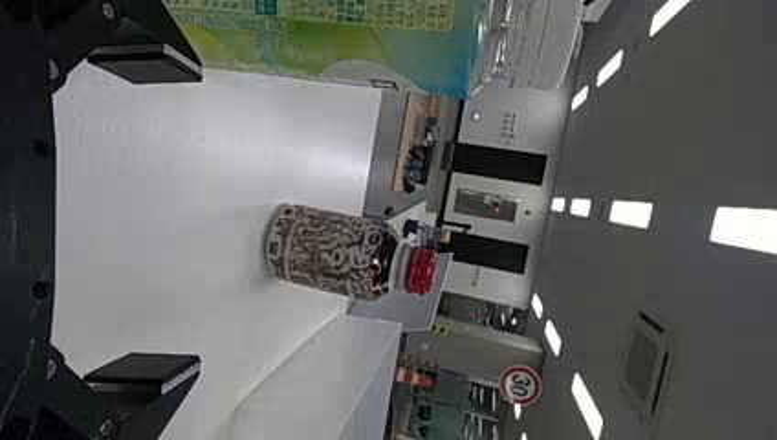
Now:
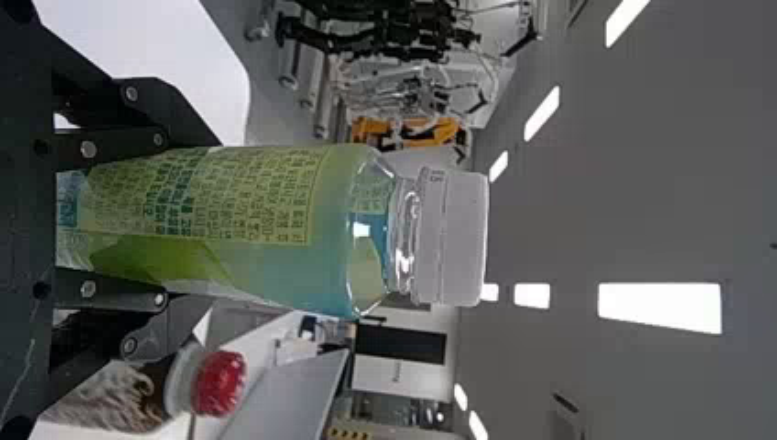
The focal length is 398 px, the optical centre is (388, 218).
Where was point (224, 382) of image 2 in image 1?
[429, 269]
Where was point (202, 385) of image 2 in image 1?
[414, 270]
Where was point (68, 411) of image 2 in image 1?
[324, 279]
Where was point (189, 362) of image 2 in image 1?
[403, 252]
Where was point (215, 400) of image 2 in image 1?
[423, 282]
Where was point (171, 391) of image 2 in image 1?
[393, 272]
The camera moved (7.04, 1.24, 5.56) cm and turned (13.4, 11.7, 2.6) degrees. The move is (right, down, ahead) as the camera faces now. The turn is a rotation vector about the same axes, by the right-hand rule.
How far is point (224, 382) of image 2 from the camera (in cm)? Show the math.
Match in image 1: (429, 269)
Lens distortion: small
Without the rotation = (429, 269) rotated by (-13.4, -11.7, -2.6) degrees = (352, 368)
Shift in x = 352 - 224 = 128 px
Pixels from centre = 352 - 388 = -36 px
Depth = (focal length · move right - pixels from centre · move ahead) / shift = (398 · 7.04 - (-36) · 5.56) / 128 = (2801.92 - (-200.16)) / 128 = 3002.08 / 128 = 23.5 cm
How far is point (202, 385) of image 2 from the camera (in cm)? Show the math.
Match in image 1: (414, 270)
Lens distortion: small
Without the rotation = (414, 270) rotated by (-13.4, -11.7, -2.6) degrees = (336, 371)
Shift in x = 336 - 202 = 134 px
Pixels from centre = 336 - 388 = -52 px
Depth = (focal length · move right - pixels from centre · move ahead) / shift = (398 · 7.04 - (-52) · 5.56) / 134 = (2801.92 - (-289.12)) / 134 = 3091.04 / 134 = 23.1 cm
